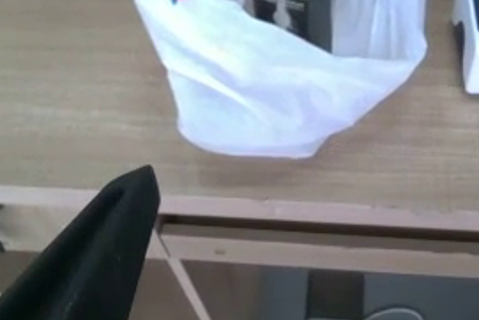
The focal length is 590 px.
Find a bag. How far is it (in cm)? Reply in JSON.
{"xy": [269, 92], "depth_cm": 45.3}
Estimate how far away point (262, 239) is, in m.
0.564
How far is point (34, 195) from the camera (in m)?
0.495
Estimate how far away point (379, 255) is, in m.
0.561
